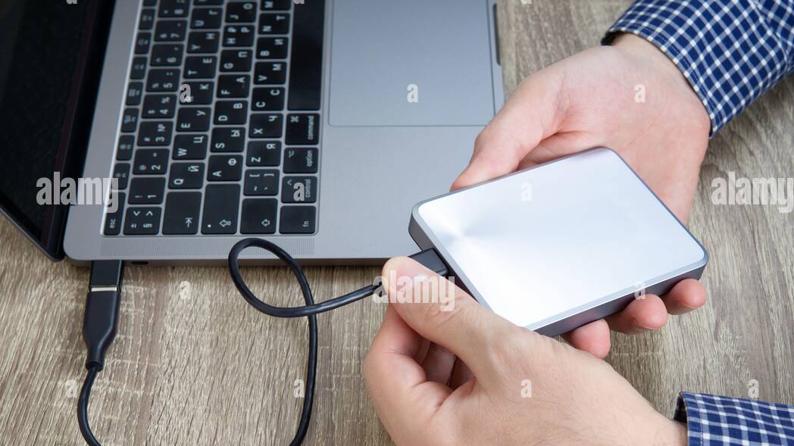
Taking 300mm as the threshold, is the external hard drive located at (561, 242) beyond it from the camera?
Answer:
yes
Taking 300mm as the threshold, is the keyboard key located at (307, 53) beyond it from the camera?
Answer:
yes
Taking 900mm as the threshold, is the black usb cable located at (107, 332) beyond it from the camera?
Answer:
no
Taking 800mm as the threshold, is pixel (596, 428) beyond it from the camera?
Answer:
no
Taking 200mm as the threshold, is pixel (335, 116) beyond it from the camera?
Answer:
yes
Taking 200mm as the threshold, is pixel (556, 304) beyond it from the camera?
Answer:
yes
